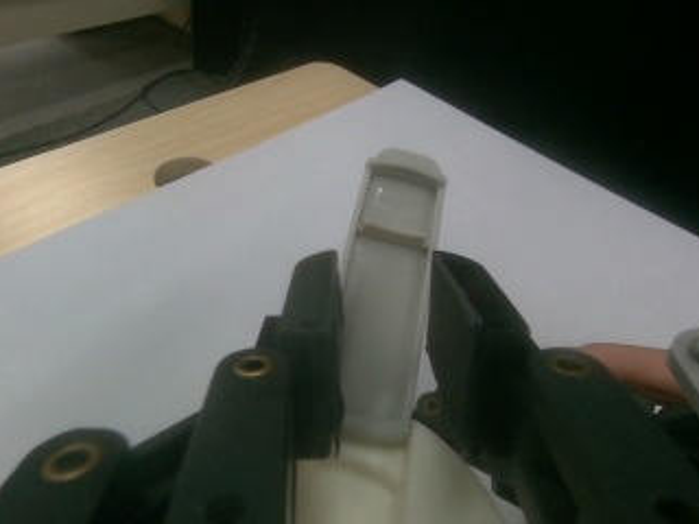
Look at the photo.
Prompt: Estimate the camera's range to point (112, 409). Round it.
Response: approximately 8 inches

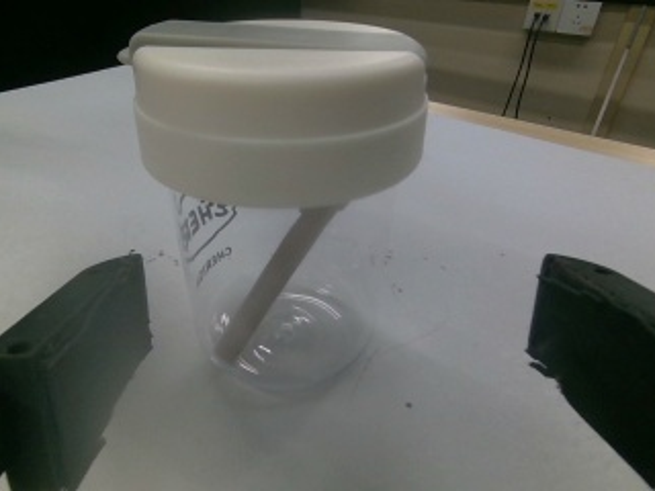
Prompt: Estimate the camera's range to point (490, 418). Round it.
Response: approximately 6 inches

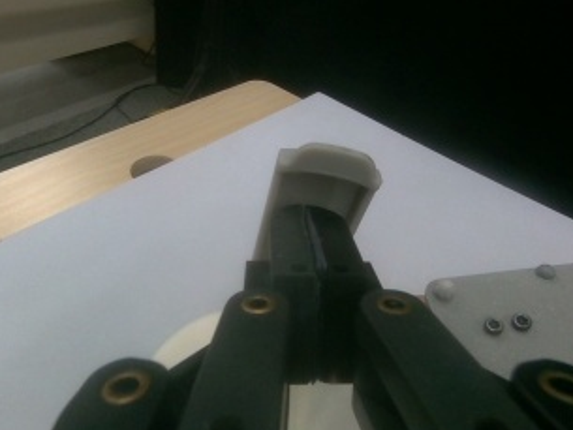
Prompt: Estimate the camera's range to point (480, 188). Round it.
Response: approximately 17 inches

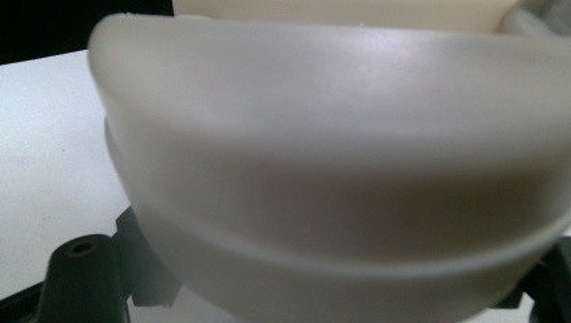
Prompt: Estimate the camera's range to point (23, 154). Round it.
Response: approximately 8 inches

